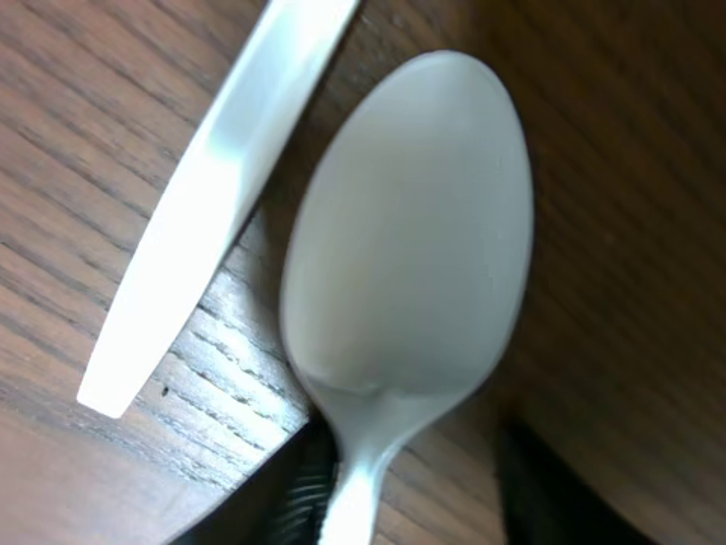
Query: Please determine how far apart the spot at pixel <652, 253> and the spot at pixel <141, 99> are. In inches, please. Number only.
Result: 3.2
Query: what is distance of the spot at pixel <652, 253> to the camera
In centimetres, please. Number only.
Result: 7.6
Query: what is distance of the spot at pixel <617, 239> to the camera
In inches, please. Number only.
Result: 3.0
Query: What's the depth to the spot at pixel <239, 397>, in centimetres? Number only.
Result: 9.4
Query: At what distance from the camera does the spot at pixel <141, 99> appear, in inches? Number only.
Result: 2.9
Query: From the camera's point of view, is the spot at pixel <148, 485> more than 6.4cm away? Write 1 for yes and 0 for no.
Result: 1
